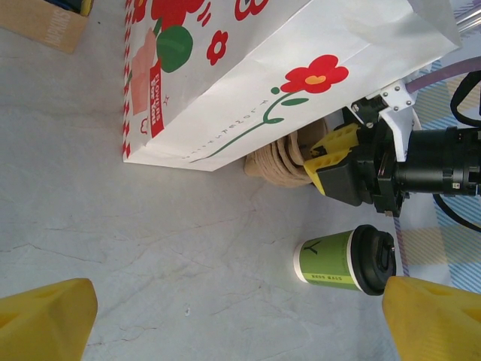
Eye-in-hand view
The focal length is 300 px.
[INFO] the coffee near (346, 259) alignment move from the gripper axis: 136 mm right / 175 mm down
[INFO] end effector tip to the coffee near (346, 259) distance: 309 mm
